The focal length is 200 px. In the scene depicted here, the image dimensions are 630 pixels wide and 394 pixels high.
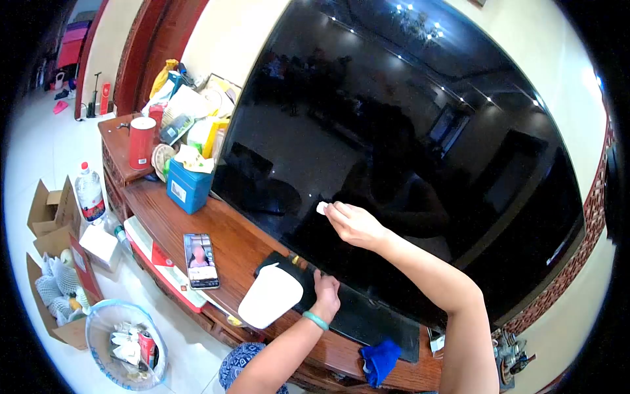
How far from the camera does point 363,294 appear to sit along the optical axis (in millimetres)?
548

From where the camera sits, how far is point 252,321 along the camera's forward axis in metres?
0.368

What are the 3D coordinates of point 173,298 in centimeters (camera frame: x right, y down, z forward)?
(-47.3, 35.3, 49.9)

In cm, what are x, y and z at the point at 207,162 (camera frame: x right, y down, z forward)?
(-28.6, -8.7, 49.5)

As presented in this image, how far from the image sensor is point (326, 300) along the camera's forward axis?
16.17 inches

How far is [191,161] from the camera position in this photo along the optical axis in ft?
1.518

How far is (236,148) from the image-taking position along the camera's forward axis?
55.24 inches

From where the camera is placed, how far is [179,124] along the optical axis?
1.934 ft

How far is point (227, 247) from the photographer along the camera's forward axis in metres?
0.509

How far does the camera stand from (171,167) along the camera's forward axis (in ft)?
1.517

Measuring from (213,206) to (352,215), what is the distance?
45.8 cm

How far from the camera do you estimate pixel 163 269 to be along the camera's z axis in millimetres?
417

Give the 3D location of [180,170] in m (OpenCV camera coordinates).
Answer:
(-0.352, -0.064, 0.457)
